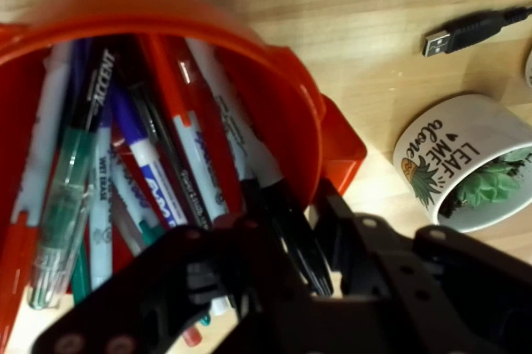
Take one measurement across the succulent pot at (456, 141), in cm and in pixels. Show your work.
Physical span ≈ 9.2 cm
Edge pixels: (440, 102), (515, 213)
Apparent span = √((515 - 440)² + (213 - 102)²) = 134 px
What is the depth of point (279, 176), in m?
0.16
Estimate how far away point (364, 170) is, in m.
0.29
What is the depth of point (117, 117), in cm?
16.0
